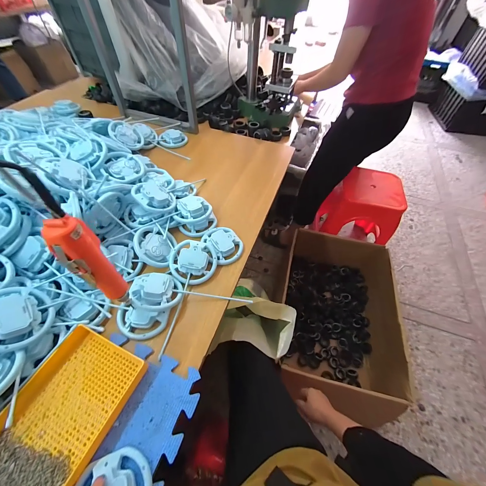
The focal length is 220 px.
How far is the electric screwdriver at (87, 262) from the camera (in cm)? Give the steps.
Opposite edges: (44, 220), (127, 293)
Real size across the view ≈ 15.4 cm
Size in the image = √((127 - 44)² + (293 - 220)²) = 111 px
Distance from the camera = focal length × real size / size in the image = 220 × 15.4 / 111 = 30.5 cm
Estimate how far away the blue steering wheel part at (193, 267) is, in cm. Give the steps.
Opposite edges: (174, 247), (160, 359)
Real size across the view ≈ 24.0 cm
Size in the image = √((174 - 160)² + (359 - 247)²) = 113 px
Distance from the camera = focal length × real size / size in the image = 220 × 24.0 / 113 = 46.7 cm
